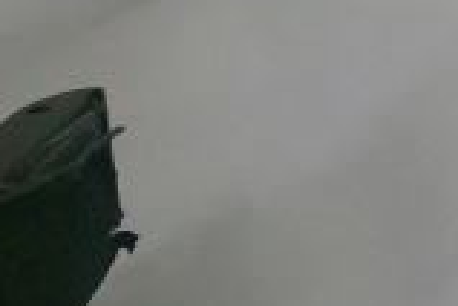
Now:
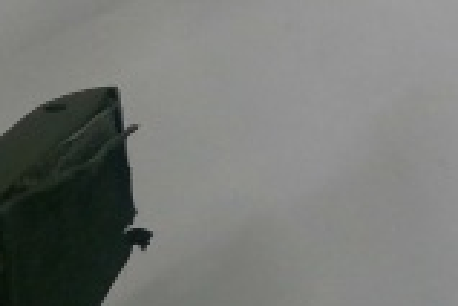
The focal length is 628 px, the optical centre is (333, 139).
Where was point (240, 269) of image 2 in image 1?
[303, 250]
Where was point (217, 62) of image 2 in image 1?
[280, 44]
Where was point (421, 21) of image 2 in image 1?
out of view
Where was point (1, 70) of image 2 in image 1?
[71, 40]
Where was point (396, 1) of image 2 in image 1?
out of view
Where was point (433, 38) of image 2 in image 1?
out of view
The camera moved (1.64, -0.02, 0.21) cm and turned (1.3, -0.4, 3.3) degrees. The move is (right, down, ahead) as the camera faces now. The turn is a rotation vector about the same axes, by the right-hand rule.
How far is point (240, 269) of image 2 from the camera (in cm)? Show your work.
Same point in image 1: (303, 250)
Lens distortion: small
With the camera's turn undone = (303, 250) rotated by (-1.3, 0.4, -3.3) degrees = (314, 266)
Disparity in x = 314 - 240 = 74 px
Pixels from centre = 314 - 333 = -19 px
Depth = (focal length · move right - pixels from centre · move ahead) / disparity = (628 · 1.64 - (-19) · 0.21) / 74 = (1029.92 - (-3.99)) / 74 = 1033.91 / 74 = 14.0 cm
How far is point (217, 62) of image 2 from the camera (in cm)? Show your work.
Same point in image 1: (280, 44)
Lens distortion: small
With the camera's turn undone = (280, 44) rotated by (-1.3, 0.4, -3.3) degrees = (280, 62)
Disparity in x = 280 - 217 = 63 px
Pixels from centre = 280 - 333 = -53 px
Depth = (focal length · move right - pixels from centre · move ahead) / disparity = (628 · 1.64 - (-53) · 0.21) / 63 = (1029.92 - (-11.13)) / 63 = 1041.05 / 63 = 16.5 cm
